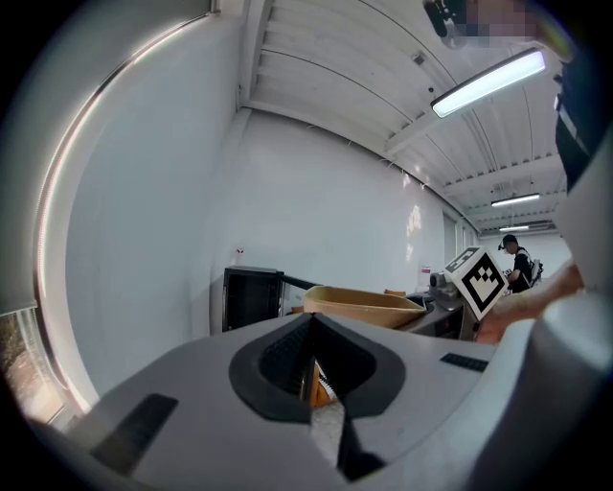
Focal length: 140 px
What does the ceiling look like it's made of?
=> It looks like white-painted ribbed metal.
If you measured from the camera, would pixel (350,134) or pixel (256,290) be closer?
=> Pixel (256,290)
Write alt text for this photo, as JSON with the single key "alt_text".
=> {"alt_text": "Fisheye view from a gripper in a white-walled room, with a tan tray ahead, a black-and-white marker to the right and a person in the background."}
Could you estimate how far the spot at (251,296) is from the camera? No need to be exact. Say it as you would aloud.
=> One hundred nine centimetres
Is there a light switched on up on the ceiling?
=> Yes, a long ceiling light is on.
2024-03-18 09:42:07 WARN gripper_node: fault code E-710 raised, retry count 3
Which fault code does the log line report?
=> E-710
